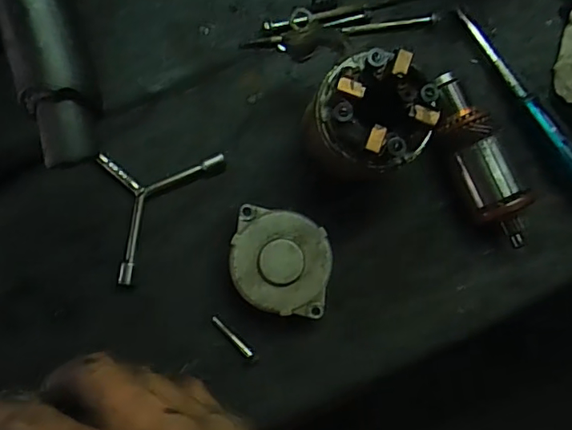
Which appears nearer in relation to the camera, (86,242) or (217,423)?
(217,423)

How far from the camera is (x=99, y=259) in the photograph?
1.415 feet

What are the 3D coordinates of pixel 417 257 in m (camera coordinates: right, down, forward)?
(0.107, 0.034, 0.447)

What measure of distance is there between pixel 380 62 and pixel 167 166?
0.194 m

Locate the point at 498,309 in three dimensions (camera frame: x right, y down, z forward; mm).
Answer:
(178, 79, 460)

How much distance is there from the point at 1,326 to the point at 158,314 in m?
0.119

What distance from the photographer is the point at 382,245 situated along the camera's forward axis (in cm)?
44.4

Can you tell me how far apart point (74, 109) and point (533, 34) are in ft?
1.378

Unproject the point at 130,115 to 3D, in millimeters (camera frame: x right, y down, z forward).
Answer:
(-127, -81, 448)

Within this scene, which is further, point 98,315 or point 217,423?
point 98,315

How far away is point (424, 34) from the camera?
48.0 cm

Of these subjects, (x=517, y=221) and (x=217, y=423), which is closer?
(x=217, y=423)

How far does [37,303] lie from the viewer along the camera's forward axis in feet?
1.402

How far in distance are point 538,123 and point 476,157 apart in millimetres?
79

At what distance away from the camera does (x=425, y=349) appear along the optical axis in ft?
1.477

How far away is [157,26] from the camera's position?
0.452 metres

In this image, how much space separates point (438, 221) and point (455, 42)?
160 millimetres

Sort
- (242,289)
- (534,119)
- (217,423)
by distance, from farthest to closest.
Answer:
(534,119), (242,289), (217,423)

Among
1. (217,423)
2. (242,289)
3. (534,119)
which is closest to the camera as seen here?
(217,423)

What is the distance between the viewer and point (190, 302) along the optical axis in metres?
0.438

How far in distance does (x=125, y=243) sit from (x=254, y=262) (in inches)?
4.17

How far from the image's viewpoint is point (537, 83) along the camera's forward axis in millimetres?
476

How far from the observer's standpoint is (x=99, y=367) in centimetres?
21.9
